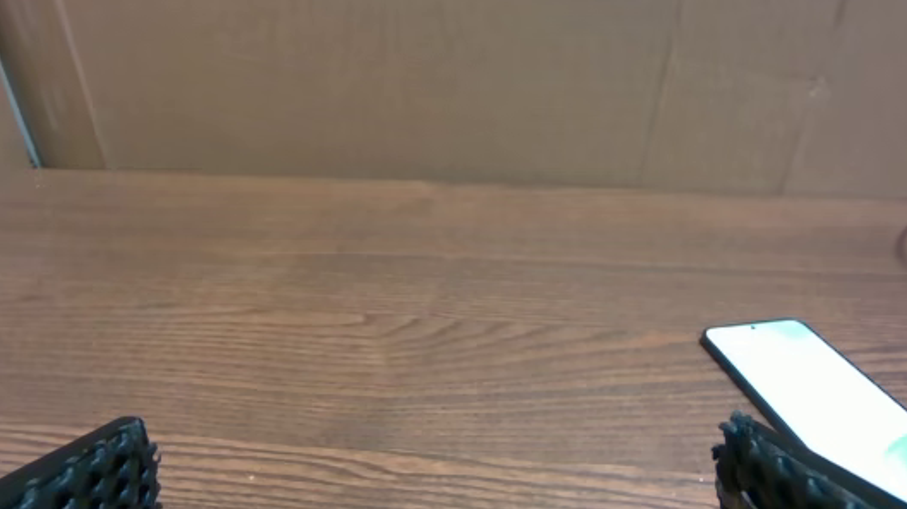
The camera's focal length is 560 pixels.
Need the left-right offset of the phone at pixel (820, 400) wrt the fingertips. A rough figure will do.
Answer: About 9 inches to the right, I think.
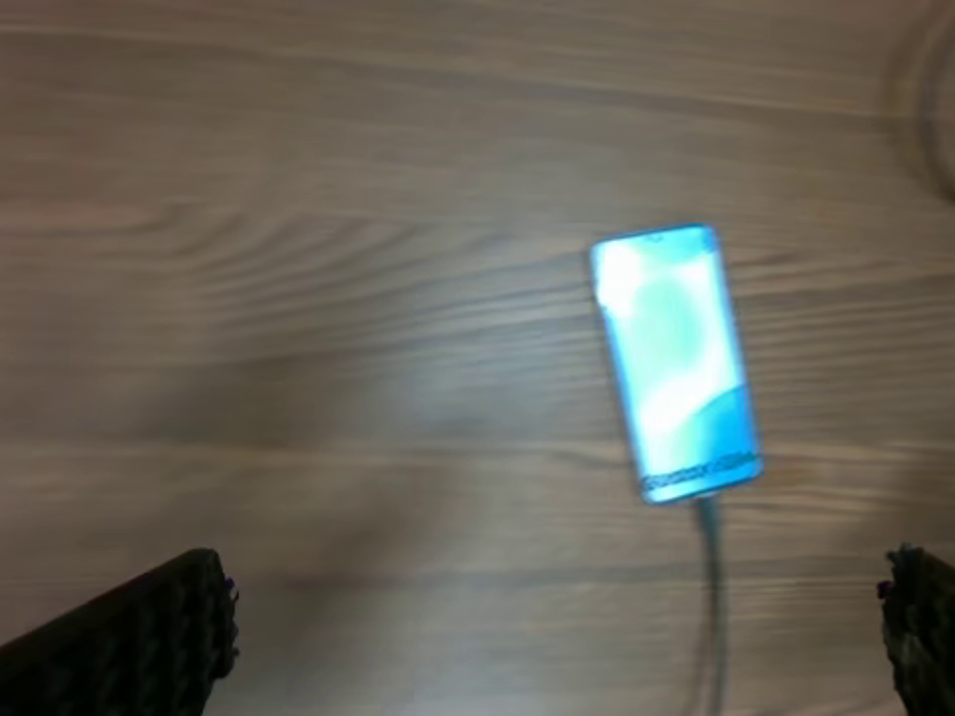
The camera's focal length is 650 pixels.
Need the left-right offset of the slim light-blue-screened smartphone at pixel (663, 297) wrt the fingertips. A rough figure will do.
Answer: About 3 inches to the right, I think.
